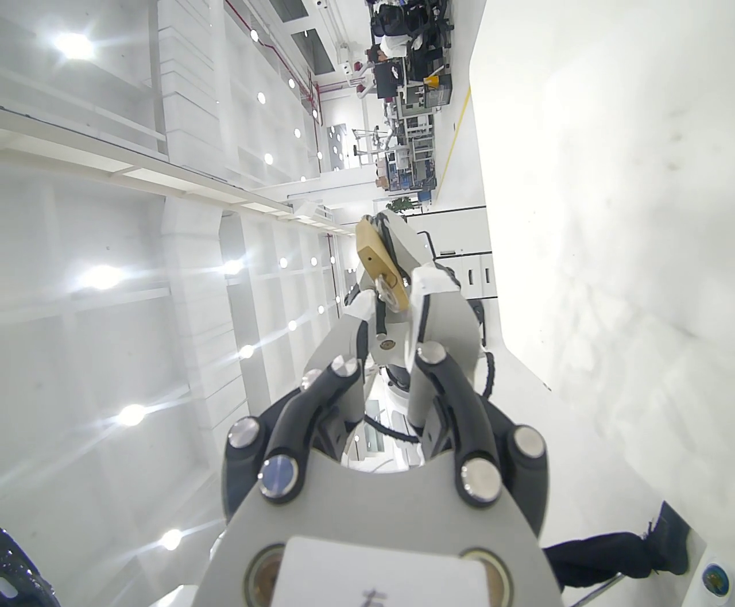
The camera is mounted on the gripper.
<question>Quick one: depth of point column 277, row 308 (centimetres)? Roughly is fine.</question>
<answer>Somewhere near 441 centimetres.</answer>
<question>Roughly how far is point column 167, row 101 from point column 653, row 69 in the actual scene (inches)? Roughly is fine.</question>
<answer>151 inches or so.</answer>
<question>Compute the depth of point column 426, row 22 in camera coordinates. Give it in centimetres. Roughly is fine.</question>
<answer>I'd estimate 336 centimetres.</answer>
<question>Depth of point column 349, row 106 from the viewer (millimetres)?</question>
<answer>Roughly 5663 millimetres.</answer>
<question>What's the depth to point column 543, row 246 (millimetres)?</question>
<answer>The depth is 350 millimetres.</answer>
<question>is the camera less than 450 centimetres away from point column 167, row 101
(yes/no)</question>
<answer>Yes.</answer>
